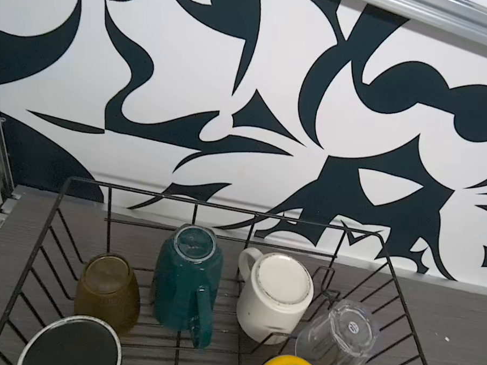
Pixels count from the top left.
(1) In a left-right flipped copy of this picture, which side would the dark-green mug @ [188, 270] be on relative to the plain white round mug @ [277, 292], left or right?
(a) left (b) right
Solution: b
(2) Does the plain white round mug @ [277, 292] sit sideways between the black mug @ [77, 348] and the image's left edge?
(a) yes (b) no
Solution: b
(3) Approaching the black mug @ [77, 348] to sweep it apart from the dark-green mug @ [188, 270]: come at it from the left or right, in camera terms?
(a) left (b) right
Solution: b
